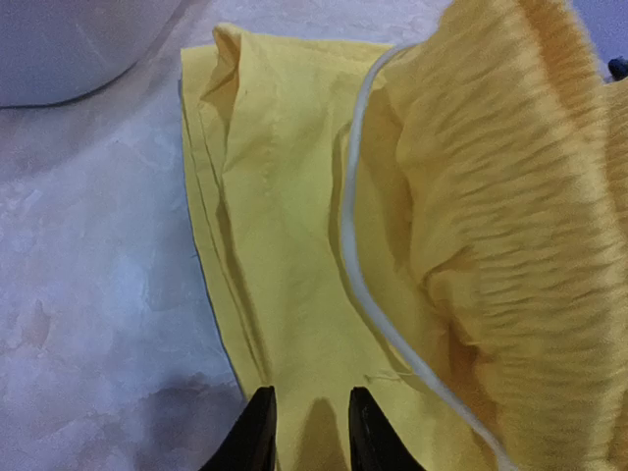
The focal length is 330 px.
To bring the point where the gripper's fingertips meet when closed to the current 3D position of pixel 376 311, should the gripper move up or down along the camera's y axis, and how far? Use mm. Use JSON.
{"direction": "up", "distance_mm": 19}

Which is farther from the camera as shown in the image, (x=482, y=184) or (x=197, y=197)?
(x=197, y=197)

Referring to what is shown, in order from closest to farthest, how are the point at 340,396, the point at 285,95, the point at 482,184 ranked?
the point at 482,184, the point at 340,396, the point at 285,95

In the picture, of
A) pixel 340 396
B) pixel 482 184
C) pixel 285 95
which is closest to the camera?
pixel 482 184

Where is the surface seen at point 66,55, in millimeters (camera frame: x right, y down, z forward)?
(-119, -85, 116)

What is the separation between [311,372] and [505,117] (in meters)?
0.113

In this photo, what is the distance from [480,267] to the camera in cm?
10.1

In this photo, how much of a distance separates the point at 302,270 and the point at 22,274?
132 millimetres

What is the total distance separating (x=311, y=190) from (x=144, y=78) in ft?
0.410

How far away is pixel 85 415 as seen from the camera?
3.92 inches

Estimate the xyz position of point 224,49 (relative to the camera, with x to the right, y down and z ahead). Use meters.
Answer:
(-0.043, -0.089, 0.145)

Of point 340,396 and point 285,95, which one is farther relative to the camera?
point 285,95

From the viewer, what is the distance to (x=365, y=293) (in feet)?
0.442

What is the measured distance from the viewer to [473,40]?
88 mm

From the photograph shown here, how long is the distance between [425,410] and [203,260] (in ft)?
0.377

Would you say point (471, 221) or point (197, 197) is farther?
point (197, 197)

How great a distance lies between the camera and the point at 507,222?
0.298ft

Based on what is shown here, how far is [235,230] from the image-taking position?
0.438 feet

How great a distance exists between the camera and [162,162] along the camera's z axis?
0.150m

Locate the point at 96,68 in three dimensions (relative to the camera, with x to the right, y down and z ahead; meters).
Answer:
(-0.113, -0.085, 0.137)

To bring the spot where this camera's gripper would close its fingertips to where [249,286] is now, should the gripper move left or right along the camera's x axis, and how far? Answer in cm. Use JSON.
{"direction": "left", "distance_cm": 2.5}

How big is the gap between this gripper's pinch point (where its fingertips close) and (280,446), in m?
0.038

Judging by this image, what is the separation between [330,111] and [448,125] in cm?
6.8

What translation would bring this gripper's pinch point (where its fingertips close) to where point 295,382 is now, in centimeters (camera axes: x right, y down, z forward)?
(-0.7, 0.6, 2.7)

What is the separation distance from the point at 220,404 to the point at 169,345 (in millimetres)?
31

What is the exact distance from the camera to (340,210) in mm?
147

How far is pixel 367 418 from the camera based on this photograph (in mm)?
73
